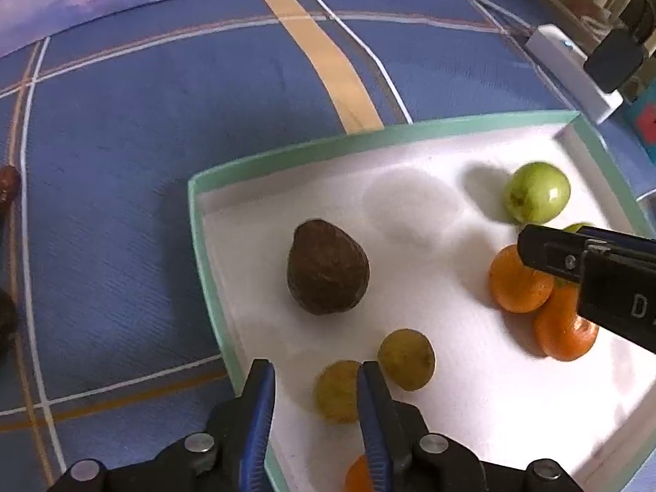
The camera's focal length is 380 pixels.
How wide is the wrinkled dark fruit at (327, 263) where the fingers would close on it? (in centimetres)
Approx. 3.4cm
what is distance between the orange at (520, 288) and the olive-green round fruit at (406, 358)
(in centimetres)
Approx. 7.2cm
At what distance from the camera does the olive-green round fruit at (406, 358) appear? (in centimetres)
Approx. 15.1cm
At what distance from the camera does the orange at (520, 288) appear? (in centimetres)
Approx. 16.8cm
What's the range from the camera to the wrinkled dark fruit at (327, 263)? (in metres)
Approx. 0.153m
